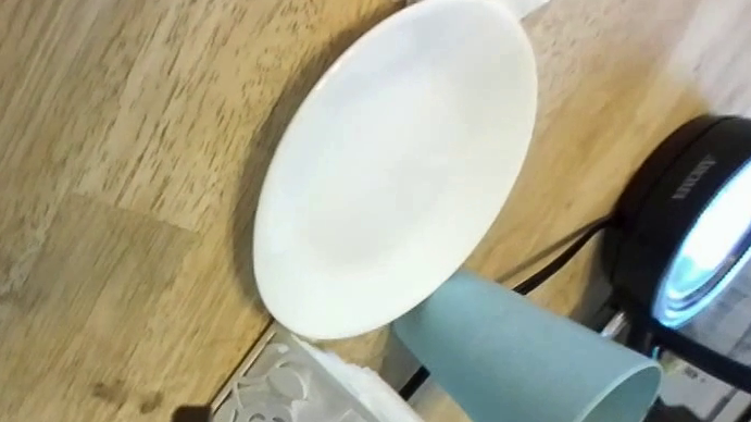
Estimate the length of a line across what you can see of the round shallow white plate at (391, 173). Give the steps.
Actual span ≈ 17.2 cm
Edges: (287, 328), (501, 6)
Apparent span = √((501 − 287)² + (328 − 6)²) = 387 px
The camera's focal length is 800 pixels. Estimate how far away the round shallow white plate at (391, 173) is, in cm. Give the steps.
Distance from the camera = focal length × actual span ÷ apparent span = 800 × 17.2 ÷ 387 = 35.6 cm
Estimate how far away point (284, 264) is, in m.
0.36
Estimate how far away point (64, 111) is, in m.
0.26
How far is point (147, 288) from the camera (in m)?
0.33
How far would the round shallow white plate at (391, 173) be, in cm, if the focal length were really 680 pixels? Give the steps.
Distance from the camera = focal length × actual span ÷ apparent span = 680 × 17.2 ÷ 387 = 30.2 cm
